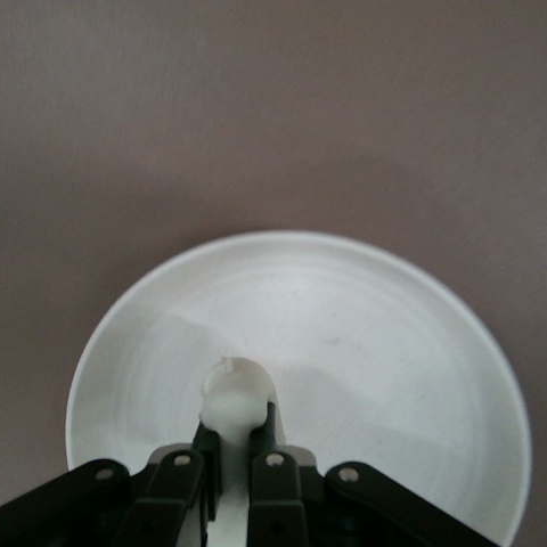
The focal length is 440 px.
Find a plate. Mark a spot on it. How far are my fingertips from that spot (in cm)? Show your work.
Where the fingertips would meet: at (239, 445), depth ≈ 16.4 cm
Plate: at (393, 381), depth ≈ 19.5 cm
Ahead = object depth − fingertip depth = 19.5 − 16.4 = 3.1 cm
Right of the fingertips ≈ 6.6 cm
Down from the fingertips ≈ -1.7 cm
Straight-line distance = √(ahead² + right² + down²) = √(3.1² + 6.6² + (-1.7)²) = 7.5 cm
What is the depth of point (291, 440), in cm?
20.6
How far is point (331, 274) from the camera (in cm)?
18.7
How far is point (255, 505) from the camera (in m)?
0.093
